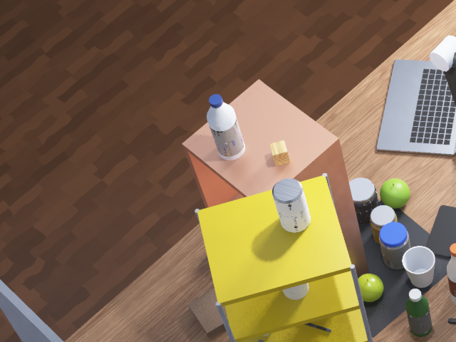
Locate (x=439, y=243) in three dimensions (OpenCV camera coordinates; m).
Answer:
(0.560, 0.192, 3.807)

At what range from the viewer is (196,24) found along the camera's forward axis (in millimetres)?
5627

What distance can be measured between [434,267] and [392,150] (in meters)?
0.434

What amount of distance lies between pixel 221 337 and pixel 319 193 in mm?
752

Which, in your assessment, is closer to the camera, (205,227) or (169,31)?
(205,227)

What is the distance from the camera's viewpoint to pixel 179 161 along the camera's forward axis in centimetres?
525.0

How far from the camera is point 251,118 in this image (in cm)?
341.9

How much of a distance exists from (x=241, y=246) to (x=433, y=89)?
1188 millimetres

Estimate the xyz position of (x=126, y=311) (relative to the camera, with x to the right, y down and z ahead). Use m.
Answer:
(-0.275, 0.379, 3.888)

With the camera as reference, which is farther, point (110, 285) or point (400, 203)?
point (110, 285)

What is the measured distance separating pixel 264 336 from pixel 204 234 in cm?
34.3

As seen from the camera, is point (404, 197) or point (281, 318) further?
point (404, 197)

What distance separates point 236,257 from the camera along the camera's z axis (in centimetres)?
312.0

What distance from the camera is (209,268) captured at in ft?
12.847

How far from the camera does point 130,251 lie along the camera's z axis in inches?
199.17

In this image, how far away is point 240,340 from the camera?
319.6 centimetres

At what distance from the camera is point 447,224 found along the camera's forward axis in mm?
3837

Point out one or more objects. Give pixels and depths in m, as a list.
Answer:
- phone (443, 231): 3.825 m
- jar (394, 244): 3.697 m
